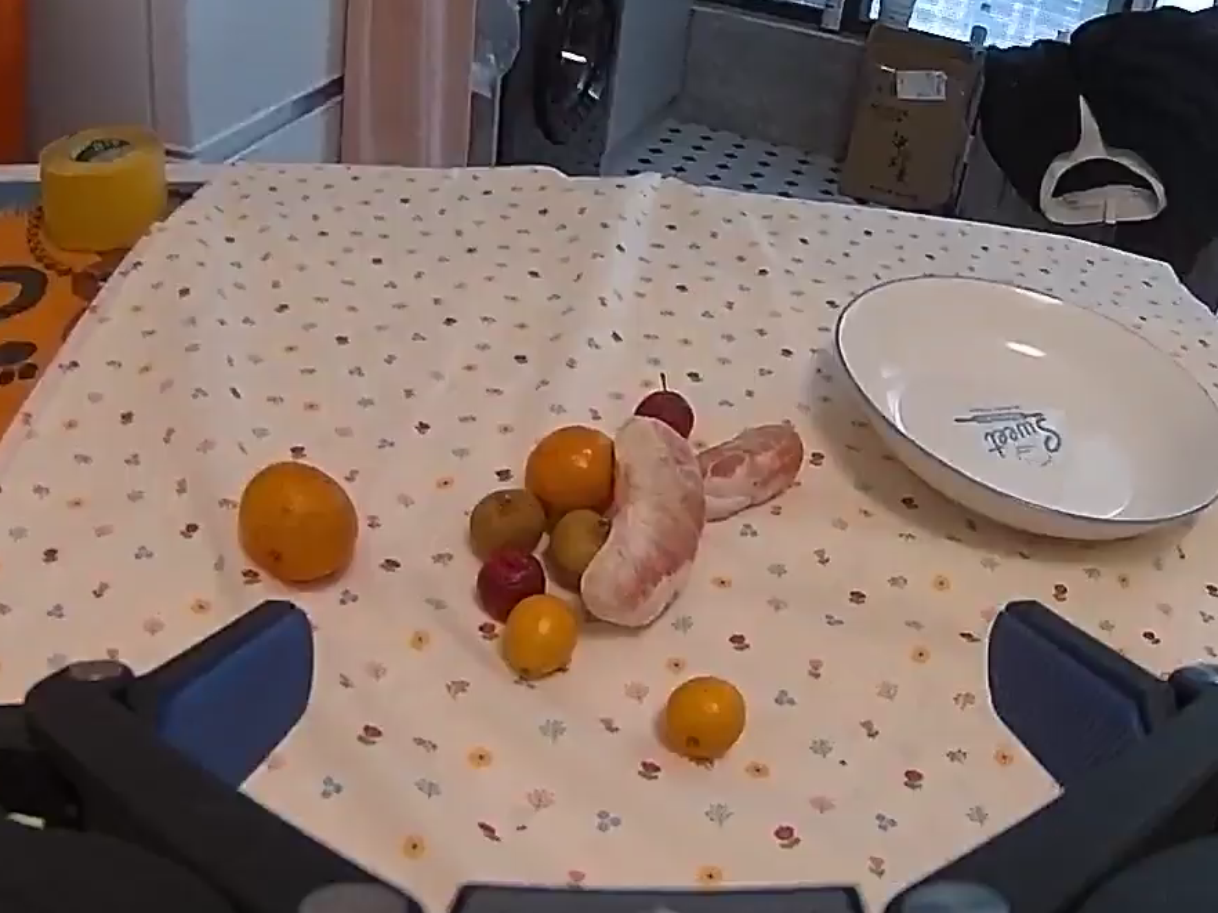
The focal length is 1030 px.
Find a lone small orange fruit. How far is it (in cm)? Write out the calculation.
Location: (704, 716)
Endpoints: (683, 758), (723, 678)
Size in pixels = √((723 - 683)² + (758 - 678)²) = 89 px
True size ≈ 2.8 cm
Distance = focal length × true size / size in pixels = 1030 × 2.8 / 89 = 32.4 cm
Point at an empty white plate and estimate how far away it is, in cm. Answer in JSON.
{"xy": [888, 357], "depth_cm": 50.7}
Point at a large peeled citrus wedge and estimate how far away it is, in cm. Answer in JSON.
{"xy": [649, 529], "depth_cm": 36.3}
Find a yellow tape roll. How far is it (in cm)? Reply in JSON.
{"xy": [104, 187], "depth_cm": 52.3}
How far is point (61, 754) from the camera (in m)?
0.074
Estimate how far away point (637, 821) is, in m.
0.288
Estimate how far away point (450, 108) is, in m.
1.470
